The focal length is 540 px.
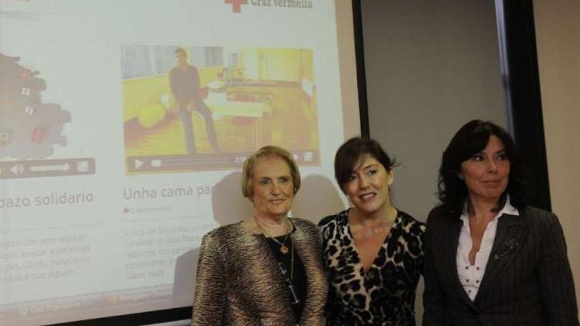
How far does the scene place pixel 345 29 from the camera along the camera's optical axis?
102 inches

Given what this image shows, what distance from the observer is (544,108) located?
3139 mm

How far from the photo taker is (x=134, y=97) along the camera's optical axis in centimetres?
222

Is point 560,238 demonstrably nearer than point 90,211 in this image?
Yes

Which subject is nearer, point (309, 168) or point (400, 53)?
point (309, 168)

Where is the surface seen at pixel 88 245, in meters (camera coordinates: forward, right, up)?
(2.12, -0.79, -0.32)

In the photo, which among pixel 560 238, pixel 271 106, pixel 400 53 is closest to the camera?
pixel 560 238

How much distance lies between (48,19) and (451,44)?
83.1 inches

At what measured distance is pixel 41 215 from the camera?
6.77 ft

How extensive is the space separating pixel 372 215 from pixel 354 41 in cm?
101

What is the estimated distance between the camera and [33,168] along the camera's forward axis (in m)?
2.07

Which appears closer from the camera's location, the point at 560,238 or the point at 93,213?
the point at 560,238

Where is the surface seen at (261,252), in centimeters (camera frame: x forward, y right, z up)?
(189, -10, -31)

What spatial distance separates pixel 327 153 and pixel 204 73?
2.18ft

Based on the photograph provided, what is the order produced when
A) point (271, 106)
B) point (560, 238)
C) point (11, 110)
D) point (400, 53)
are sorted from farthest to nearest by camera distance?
point (400, 53) → point (271, 106) → point (11, 110) → point (560, 238)

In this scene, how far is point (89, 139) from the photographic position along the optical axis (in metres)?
2.15

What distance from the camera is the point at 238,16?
7.91 ft

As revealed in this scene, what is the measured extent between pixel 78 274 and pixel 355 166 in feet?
3.77

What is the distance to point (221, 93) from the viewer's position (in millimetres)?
2361

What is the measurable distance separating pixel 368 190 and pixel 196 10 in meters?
1.12

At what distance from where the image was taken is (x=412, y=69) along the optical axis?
302 centimetres

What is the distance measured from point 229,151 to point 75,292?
83cm

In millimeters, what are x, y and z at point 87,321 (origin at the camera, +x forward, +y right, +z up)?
(2117, -792, -621)
